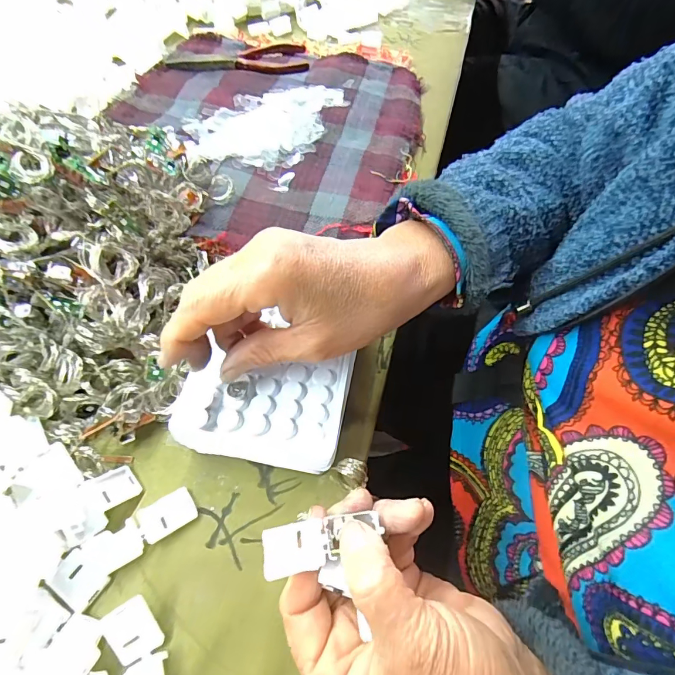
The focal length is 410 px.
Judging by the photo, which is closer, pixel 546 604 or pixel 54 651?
pixel 54 651

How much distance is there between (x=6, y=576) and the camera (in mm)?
215

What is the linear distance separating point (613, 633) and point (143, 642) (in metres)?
0.231

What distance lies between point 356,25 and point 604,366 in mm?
573

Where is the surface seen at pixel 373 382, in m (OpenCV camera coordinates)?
(0.026, 0.031, 0.285)

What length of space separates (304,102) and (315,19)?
0.241m

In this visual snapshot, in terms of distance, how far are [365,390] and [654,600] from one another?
17.9 centimetres

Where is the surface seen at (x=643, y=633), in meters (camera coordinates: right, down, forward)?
(0.142, 0.137, 0.187)

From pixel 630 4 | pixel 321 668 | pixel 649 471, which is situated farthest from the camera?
pixel 630 4

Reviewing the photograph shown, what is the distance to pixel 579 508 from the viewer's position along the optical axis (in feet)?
0.766

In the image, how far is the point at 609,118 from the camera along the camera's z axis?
0.232 metres

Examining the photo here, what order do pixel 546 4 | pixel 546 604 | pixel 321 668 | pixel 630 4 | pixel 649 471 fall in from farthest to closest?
1. pixel 546 4
2. pixel 630 4
3. pixel 546 604
4. pixel 649 471
5. pixel 321 668

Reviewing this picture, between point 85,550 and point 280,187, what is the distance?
0.296 m

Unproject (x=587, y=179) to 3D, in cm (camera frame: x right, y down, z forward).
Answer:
(16.0, -10.1, 25.3)

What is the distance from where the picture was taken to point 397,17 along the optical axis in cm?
57.6

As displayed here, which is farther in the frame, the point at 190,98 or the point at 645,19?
the point at 645,19

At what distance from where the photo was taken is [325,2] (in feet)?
1.882

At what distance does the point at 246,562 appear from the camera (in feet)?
0.755

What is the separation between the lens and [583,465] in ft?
0.732

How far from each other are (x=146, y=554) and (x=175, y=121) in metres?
0.384

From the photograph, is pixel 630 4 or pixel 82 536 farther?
pixel 630 4

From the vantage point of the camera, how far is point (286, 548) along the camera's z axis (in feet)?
0.599

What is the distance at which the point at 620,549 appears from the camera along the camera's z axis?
19.8 cm
